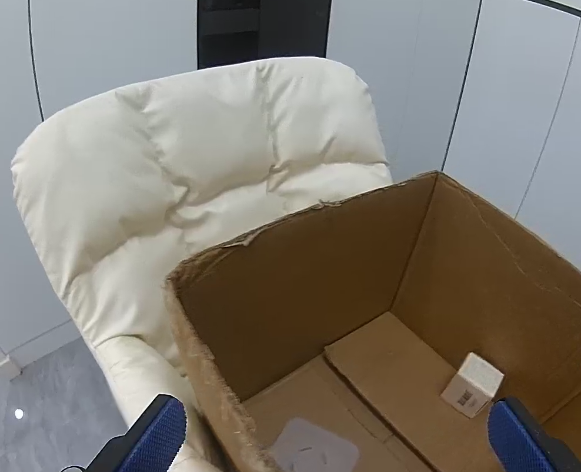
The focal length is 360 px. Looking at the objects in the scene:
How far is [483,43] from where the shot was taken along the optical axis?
1.182m

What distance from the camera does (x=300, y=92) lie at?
48.7 centimetres

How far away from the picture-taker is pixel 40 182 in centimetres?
29.4

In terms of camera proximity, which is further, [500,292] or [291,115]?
[291,115]

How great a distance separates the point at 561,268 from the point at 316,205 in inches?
9.10

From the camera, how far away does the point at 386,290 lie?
0.434 meters

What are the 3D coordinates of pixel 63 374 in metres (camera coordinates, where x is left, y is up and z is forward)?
(0.679, -0.361, 0.844)

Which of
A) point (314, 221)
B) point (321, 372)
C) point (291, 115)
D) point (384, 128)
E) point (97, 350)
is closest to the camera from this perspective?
point (314, 221)

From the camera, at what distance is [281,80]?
18.90 inches

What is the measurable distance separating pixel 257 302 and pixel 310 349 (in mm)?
139

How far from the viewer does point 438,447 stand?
31.5 centimetres

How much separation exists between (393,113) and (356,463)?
3.915 ft

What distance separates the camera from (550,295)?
27.7cm

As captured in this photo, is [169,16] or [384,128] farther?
[384,128]

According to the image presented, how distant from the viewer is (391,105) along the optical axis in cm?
120.0

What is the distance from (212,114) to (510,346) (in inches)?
17.57

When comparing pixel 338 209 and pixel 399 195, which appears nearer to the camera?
pixel 338 209

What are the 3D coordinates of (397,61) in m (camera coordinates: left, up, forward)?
(-0.339, 0.610, 1.095)

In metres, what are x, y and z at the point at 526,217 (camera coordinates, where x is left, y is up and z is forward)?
(-0.967, 0.113, 1.269)

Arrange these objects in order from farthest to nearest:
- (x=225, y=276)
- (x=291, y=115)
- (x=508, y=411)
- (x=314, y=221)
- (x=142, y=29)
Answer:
(x=142, y=29) > (x=291, y=115) > (x=314, y=221) > (x=225, y=276) > (x=508, y=411)

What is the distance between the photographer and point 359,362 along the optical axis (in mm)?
400

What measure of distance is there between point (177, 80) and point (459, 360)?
49.9cm

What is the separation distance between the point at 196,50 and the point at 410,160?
38.92 inches
